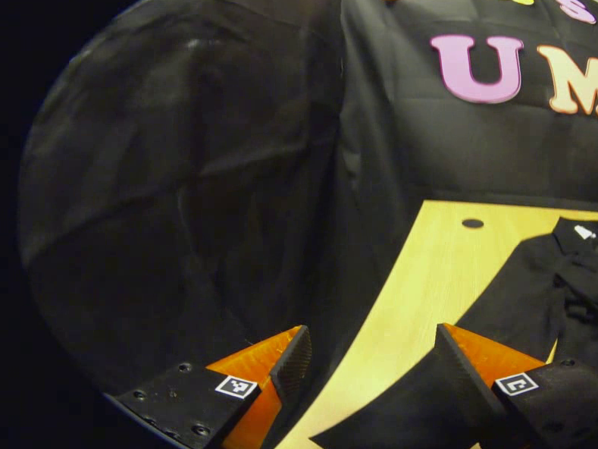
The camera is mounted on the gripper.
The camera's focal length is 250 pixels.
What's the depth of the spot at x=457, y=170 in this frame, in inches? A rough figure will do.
26

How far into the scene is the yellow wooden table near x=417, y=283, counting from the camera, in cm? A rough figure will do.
32

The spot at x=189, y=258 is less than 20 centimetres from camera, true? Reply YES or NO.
NO

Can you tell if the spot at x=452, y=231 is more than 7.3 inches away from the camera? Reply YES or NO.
YES

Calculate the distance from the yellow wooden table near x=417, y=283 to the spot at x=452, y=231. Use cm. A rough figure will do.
19

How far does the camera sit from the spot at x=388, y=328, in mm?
266

